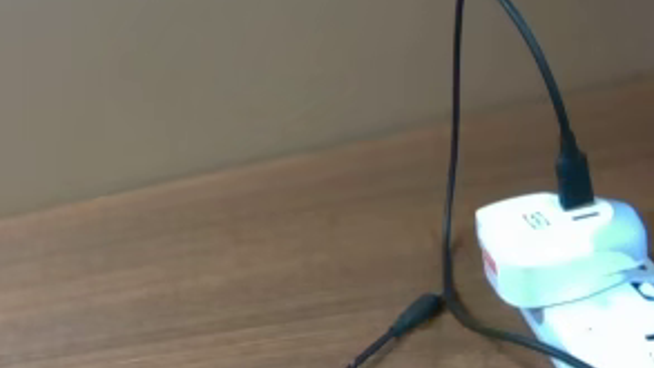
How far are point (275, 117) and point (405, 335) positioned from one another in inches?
10.81

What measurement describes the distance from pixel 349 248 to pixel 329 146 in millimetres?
166

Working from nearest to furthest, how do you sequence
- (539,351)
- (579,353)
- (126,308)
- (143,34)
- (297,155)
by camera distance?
(579,353) → (539,351) → (126,308) → (143,34) → (297,155)

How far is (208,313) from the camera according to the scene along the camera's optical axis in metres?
0.446

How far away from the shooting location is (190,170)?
0.634m

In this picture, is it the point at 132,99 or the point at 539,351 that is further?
the point at 132,99

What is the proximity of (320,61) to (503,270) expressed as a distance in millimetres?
295

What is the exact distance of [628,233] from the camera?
0.355 m

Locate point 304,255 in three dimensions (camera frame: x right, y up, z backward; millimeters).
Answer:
(-16, -47, -484)

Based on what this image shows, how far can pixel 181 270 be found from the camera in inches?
19.50

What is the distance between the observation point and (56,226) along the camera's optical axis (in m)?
0.597

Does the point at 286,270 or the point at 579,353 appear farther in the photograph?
the point at 286,270

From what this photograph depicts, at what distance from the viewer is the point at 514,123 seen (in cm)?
59.5

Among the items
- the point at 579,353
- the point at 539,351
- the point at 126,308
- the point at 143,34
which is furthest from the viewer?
the point at 143,34

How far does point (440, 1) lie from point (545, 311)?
0.308m

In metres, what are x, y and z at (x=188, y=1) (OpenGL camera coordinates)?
(-0.111, 0.146, -0.568)

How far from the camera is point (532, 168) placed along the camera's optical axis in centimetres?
52.6

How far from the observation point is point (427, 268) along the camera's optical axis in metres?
0.446

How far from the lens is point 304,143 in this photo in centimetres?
63.1

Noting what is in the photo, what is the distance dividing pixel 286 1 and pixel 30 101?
0.235 metres

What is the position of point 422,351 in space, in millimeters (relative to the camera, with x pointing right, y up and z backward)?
(47, -86, -383)

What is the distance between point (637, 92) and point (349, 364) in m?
0.351
